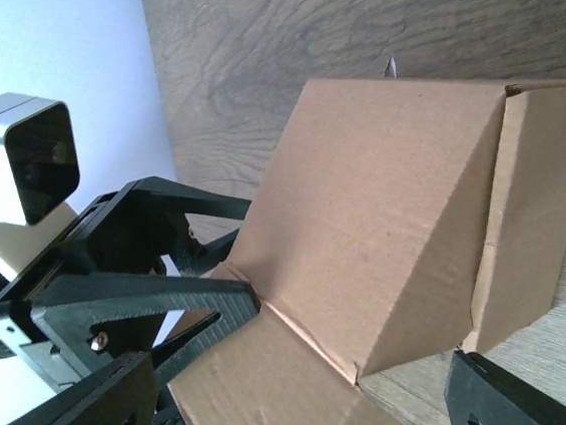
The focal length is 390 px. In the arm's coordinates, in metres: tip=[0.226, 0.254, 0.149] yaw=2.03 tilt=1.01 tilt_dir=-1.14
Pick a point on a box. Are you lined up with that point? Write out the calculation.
Box: pixel (403, 238)
Going straight down, the gripper lands at: (514, 276)
Offset right in the picture ≈ -0.017 m
Offset up in the picture ≈ 0.017 m
Picture right, in the arm's axes = (cos(yaw), sin(yaw)) = (cos(2.03), sin(2.03)) = (-0.443, 0.896)
Picture up, in the arm's axes = (-sin(yaw), cos(yaw)) = (-0.896, -0.443)
Move = offset right · picture right + offset up · picture up = -0.017 · (-0.443, 0.896) + 0.017 · (-0.896, -0.443) = (-0.008, -0.023) m
Target = tip + move = (0.226, 0.254) + (-0.008, -0.023) = (0.218, 0.231) m
Distance to move = √((-0.008)² + (-0.023)²) = 0.024 m
Lined up (within 0.02 m)? 0.024 ≥ 0.02, so no
